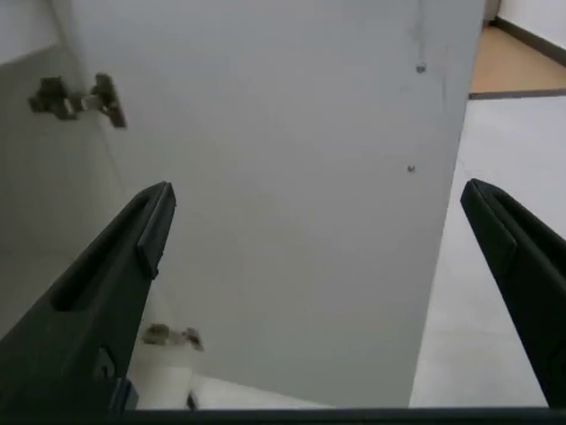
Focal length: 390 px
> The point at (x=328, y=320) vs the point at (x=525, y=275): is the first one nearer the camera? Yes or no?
no
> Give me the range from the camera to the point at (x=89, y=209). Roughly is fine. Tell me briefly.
I'd say 21 in.
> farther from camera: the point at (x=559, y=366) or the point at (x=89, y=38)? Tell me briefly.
The point at (x=89, y=38) is the more distant one.
